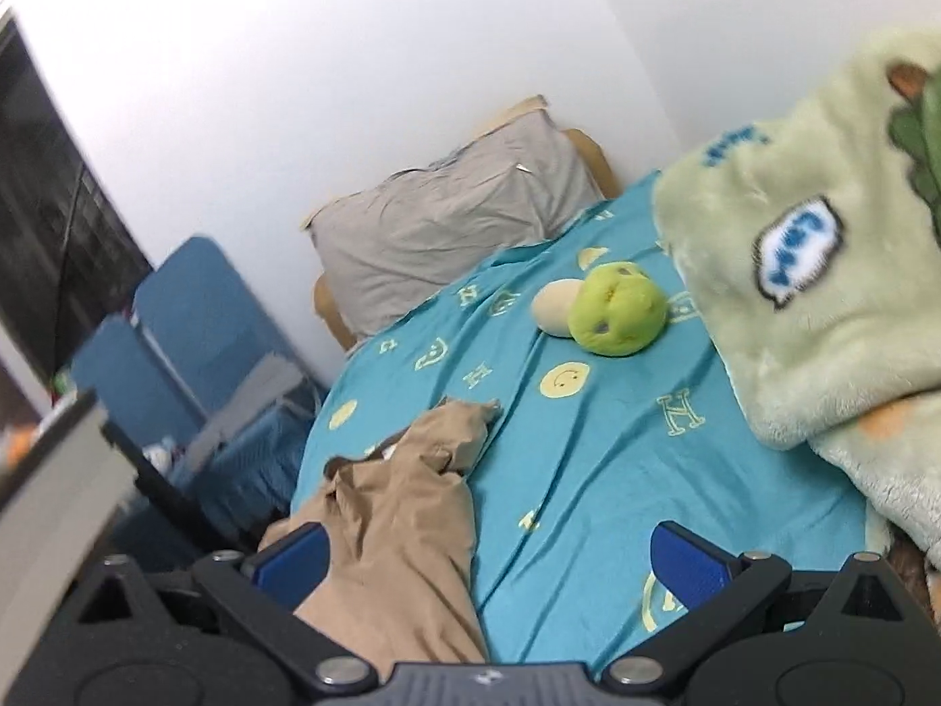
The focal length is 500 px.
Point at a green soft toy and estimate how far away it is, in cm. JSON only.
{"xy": [615, 312], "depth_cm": 57.5}
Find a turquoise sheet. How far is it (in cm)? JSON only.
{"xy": [601, 449], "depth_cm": 47.5}
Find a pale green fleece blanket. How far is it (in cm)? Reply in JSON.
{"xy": [844, 242], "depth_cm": 24.0}
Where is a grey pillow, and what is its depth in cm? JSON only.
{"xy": [401, 239], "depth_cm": 110.0}
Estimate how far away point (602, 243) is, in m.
0.91
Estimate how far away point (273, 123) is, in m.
1.12
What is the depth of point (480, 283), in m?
1.01
